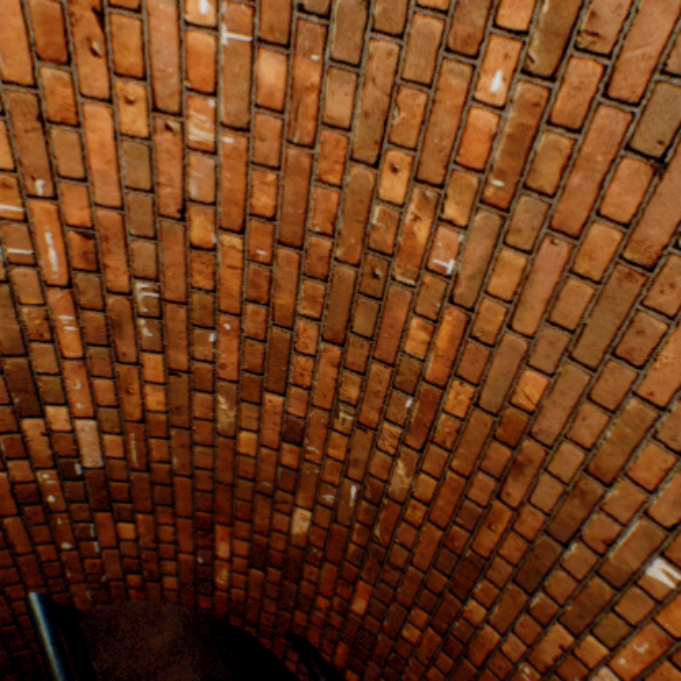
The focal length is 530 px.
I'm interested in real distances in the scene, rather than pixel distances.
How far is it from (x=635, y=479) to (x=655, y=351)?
1.28ft

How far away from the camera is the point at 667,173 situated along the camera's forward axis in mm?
1066

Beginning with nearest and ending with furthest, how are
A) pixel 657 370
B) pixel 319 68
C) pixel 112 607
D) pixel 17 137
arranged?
pixel 657 370 < pixel 319 68 < pixel 17 137 < pixel 112 607

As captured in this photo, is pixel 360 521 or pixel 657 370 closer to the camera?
pixel 657 370

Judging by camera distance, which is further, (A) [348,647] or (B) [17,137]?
(A) [348,647]

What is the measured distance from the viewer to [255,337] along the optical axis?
189 cm

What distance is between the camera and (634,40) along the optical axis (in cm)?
101

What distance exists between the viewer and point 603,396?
136 centimetres

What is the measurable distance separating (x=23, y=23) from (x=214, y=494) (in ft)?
6.15

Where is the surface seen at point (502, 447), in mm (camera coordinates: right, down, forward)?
(530, 344, 1659)

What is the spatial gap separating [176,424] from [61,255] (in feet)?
2.63

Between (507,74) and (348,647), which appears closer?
(507,74)

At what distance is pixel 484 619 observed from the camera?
2061 mm

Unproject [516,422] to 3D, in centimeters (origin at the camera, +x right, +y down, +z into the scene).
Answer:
(55, 25, 159)

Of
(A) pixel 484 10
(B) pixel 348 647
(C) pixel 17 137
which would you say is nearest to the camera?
(A) pixel 484 10

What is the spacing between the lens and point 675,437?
1260 millimetres

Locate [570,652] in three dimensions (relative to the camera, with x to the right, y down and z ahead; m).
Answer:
(0.81, 1.09, 1.78)

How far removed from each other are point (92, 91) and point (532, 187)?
1.18 metres

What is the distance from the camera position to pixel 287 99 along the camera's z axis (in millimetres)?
1389

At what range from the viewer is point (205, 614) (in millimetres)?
3155

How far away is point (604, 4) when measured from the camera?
1009mm

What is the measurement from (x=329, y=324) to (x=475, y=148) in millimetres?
742

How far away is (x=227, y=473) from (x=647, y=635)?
5.51ft
